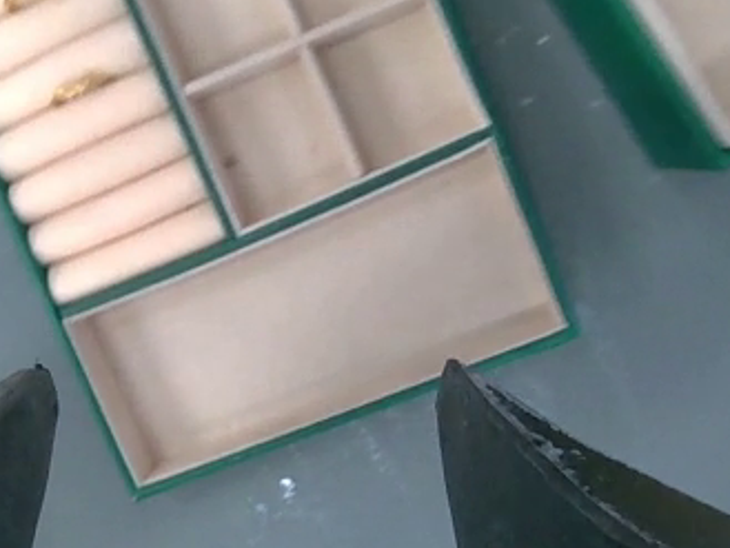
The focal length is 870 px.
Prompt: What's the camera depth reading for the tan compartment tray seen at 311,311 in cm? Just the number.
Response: 29.6

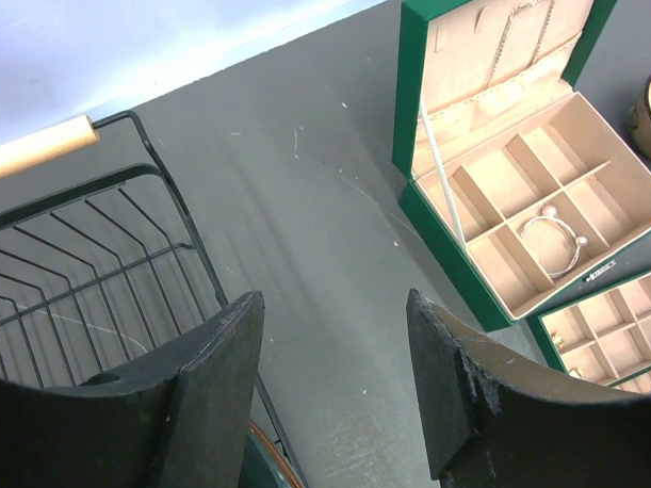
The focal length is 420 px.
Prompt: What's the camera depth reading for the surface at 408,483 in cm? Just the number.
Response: 39.0

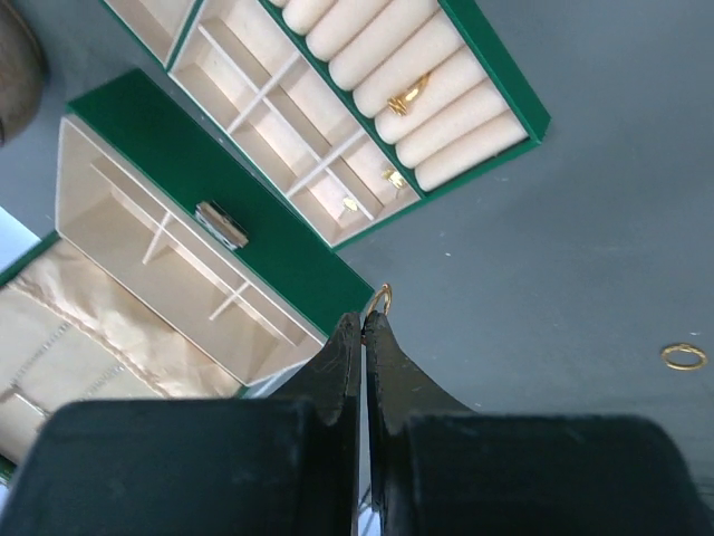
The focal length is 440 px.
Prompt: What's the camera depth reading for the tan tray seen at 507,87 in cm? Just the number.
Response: 17.7

